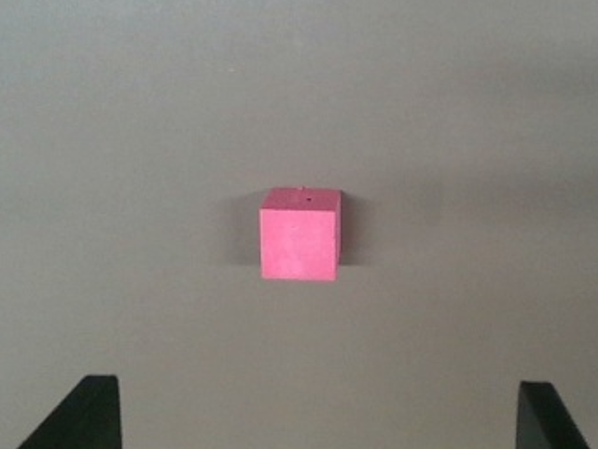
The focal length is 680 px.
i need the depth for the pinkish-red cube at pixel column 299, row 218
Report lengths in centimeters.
It's about 53.2 cm away.
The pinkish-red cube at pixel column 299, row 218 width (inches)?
Just about 2.4 in.
